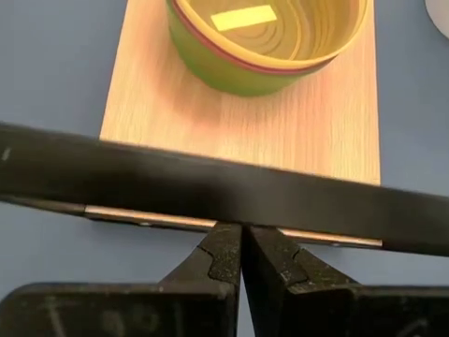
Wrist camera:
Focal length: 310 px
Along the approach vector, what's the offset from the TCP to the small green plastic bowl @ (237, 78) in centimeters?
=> 10.3 centimeters
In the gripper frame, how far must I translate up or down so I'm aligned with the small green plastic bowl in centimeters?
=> 4.4 centimeters up
